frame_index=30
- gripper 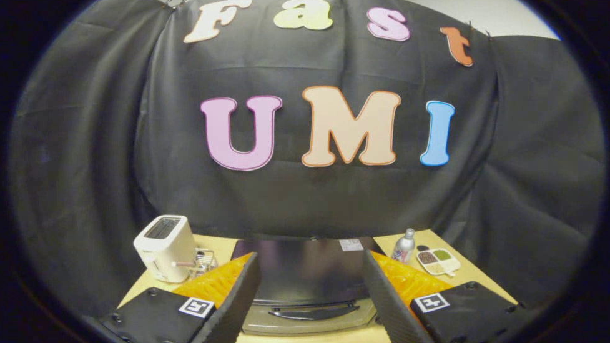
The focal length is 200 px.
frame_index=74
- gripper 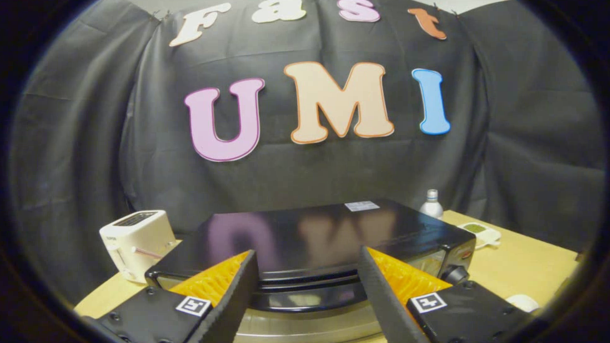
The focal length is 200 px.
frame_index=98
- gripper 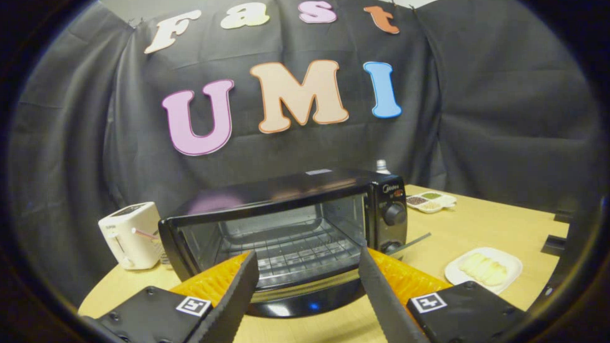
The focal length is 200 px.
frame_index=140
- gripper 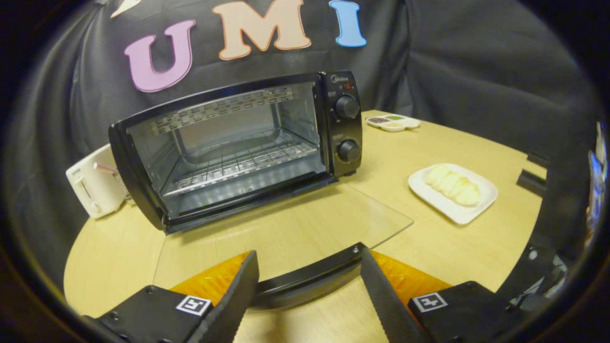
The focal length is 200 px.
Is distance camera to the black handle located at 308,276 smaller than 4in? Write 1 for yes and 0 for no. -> 0
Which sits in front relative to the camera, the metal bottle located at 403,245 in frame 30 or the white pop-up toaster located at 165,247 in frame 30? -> the white pop-up toaster
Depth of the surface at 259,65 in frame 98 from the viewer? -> around 27.6in
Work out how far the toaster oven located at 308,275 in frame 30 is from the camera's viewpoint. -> around 13.4in
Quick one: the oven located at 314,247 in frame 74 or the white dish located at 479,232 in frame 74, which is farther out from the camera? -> the white dish
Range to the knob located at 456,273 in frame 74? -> around 5.6in
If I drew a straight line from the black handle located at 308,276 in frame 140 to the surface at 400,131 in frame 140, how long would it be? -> around 22.9in
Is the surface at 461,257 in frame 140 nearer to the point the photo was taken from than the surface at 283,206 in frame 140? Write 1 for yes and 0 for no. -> 1
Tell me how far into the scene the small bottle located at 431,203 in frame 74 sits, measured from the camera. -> around 16.1in
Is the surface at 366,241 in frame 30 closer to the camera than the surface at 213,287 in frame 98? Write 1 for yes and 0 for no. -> 0
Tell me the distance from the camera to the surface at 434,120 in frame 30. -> around 27.0in
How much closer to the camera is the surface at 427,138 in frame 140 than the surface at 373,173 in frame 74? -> 6.4in
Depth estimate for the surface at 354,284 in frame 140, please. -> around 6.4in
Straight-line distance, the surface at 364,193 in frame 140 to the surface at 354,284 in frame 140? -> around 7.2in
